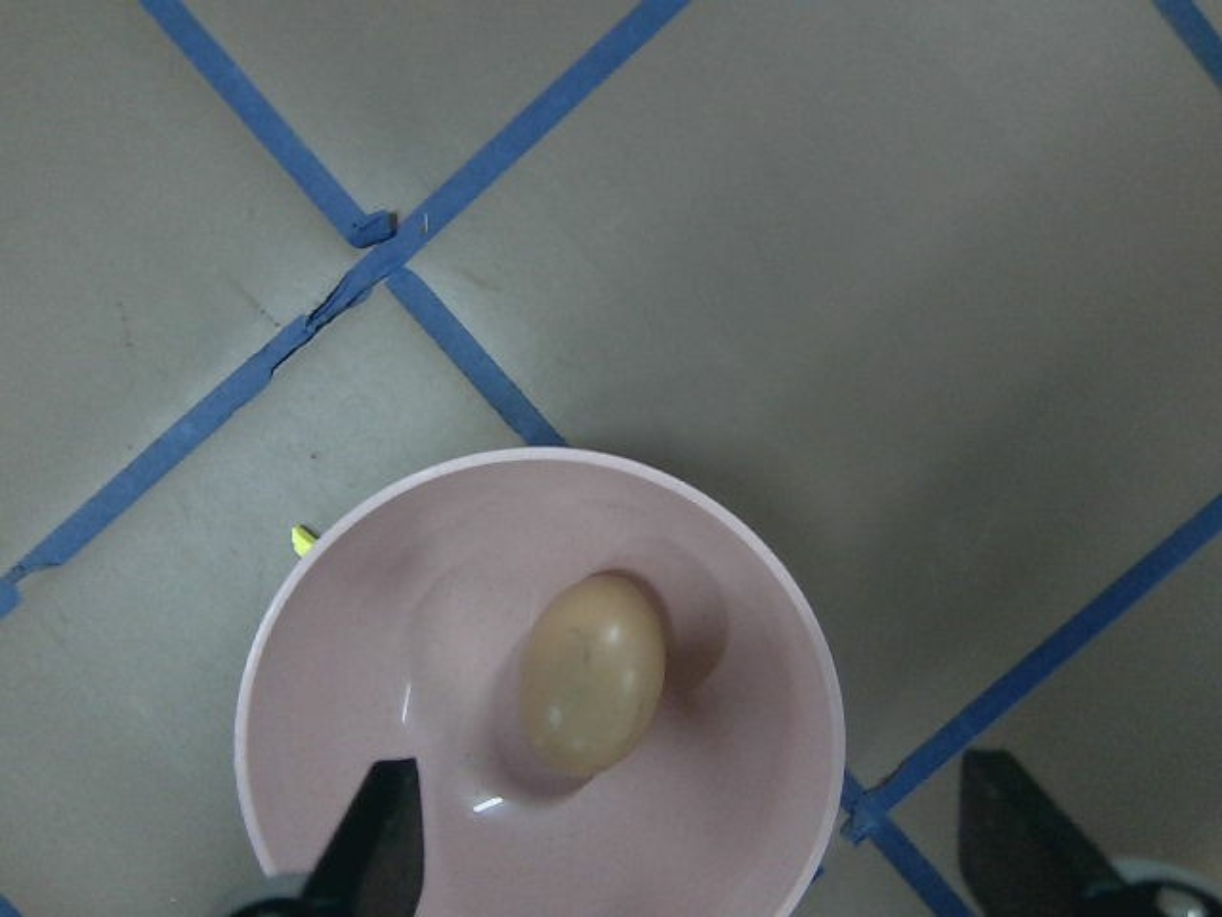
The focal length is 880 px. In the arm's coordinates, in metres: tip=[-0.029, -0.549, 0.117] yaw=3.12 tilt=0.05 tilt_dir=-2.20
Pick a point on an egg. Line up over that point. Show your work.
Egg: pixel (596, 644)
Where the gripper would land: (651, 646)
Error right in the image ≈ -0.015 m
Error up in the image ≈ 0.001 m
Image right, in the arm's axes = (cos(yaw), sin(yaw)) = (cos(3.12), sin(3.12)) = (-1.000, 0.022)
Image up, in the arm's axes = (-sin(yaw), cos(yaw)) = (-0.022, -1.000)
Move = error right × image right + error up × image up = -0.015 × (-1.000, 0.022) + 0.001 × (-0.022, -1.000) = (0.015, -0.001) m
Target = tip + move = (-0.029, -0.549) + (0.015, -0.001) = (-0.014, -0.550) m
Distance to move = √(0.015² + (-0.001)²) = 0.015 m
Lined up before moving (within 0.02 m)? 0.015 < 0.02, so yes
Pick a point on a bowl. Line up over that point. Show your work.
Bowl: pixel (388, 640)
Where the gripper would land: (651, 646)
Error right in the image ≈ -0.078 m
Error up in the image ≈ -0.003 m
Image right, in the arm's axes = (cos(yaw), sin(yaw)) = (cos(3.12), sin(3.12)) = (-1.000, 0.022)
Image up, in the arm's axes = (-sin(yaw), cos(yaw)) = (-0.022, -1.000)
Move = error right × image right + error up × image up = -0.078 × (-1.000, 0.022) + (-0.003) × (-0.022, -1.000) = (0.078, 0.001) m
Target = tip + move = (-0.029, -0.549) + (0.078, 0.001) = (0.049, -0.548) m
Distance to move = √(0.078² + 0.001²) = 0.078 m
Lined up before moving (within 0.02 m)? 0.078 ≥ 0.02, so no
